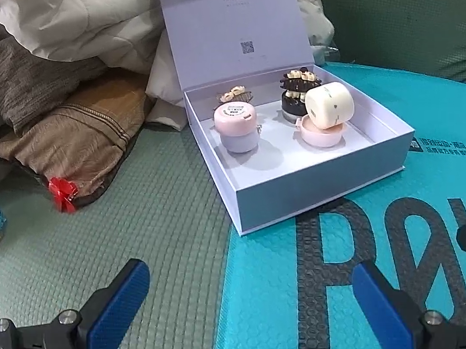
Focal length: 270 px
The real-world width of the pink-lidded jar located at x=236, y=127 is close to 48 millimetres.
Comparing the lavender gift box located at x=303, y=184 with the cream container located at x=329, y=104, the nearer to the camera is the lavender gift box.
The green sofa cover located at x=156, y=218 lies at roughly 280 millimetres from the camera.
